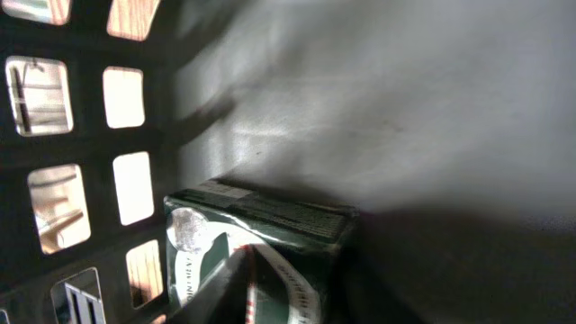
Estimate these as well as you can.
Input: What's the range from the camera to the spot at pixel x=211, y=282 (inches)? Roughly is fine. Return JSON.
Output: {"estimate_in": 3}
Input: the depth at the spot at pixel x=232, y=240 (inches)? Roughly is fine. Return JSON.
Output: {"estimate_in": 4}
Input: Checking: how far is the spot at pixel x=400, y=264 from the spot at pixel x=99, y=271 (inches)? Roughly is fine. Return JSON.
Output: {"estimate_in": 4}
